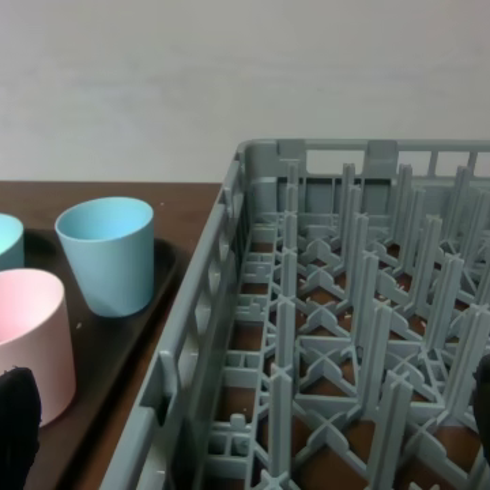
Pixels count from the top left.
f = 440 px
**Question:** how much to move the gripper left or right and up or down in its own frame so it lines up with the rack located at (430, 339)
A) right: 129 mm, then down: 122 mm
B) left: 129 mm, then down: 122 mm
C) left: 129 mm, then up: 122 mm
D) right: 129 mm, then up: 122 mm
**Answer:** A

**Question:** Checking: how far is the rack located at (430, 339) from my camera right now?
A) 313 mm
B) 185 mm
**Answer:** A

